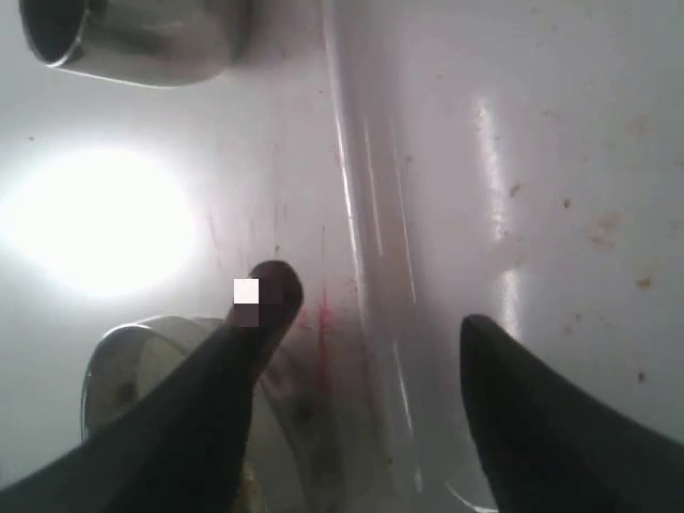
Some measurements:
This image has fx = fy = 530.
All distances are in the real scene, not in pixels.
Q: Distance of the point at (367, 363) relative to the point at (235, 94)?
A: Roughly 14.4 cm.
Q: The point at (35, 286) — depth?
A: Roughly 43.9 cm.
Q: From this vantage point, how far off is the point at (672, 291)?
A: Roughly 14.4 cm.
